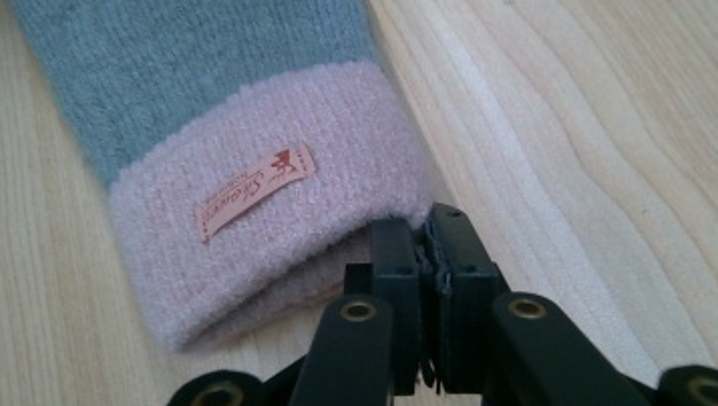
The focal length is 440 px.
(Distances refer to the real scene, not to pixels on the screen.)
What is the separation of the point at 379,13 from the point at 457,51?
0.034 metres

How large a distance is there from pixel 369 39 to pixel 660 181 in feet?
0.355

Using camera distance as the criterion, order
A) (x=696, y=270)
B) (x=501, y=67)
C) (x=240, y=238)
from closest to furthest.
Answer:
(x=240, y=238) → (x=696, y=270) → (x=501, y=67)

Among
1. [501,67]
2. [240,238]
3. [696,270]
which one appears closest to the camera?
[240,238]

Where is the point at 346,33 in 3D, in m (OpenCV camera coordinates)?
(-0.004, -0.056, 0.145)

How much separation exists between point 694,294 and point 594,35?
97 mm

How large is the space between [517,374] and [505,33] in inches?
5.42

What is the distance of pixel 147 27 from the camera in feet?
0.506

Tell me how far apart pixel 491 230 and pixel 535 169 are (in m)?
0.026

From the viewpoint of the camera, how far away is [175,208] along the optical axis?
0.419 feet

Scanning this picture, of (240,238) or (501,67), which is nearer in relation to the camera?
(240,238)

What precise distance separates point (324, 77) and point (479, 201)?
64mm

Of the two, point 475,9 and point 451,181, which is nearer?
point 451,181

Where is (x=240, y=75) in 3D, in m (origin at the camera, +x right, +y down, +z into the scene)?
(-0.039, -0.042, 0.146)

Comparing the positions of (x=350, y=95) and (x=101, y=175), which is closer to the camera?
(x=350, y=95)

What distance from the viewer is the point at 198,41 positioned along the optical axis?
0.496ft

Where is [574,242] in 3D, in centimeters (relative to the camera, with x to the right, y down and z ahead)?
(6.9, 1.3, 13.6)

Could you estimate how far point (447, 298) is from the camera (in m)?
0.076

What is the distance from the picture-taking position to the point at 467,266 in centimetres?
7.7

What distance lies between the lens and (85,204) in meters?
0.149

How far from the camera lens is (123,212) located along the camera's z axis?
0.135 m

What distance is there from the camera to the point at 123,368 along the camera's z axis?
0.132 metres

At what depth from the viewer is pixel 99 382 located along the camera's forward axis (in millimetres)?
131
